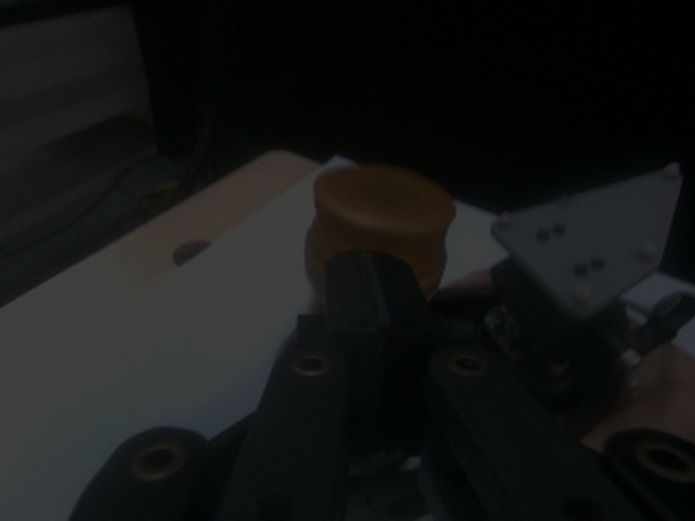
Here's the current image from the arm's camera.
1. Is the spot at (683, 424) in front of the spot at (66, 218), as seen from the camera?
Yes
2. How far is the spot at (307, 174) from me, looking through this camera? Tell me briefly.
The range from the camera to the spot at (307, 174) is 63.5 centimeters.
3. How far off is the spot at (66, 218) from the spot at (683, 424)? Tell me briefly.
The Euclidean distance from the spot at (683, 424) to the spot at (66, 218) measures 169.3 centimeters.
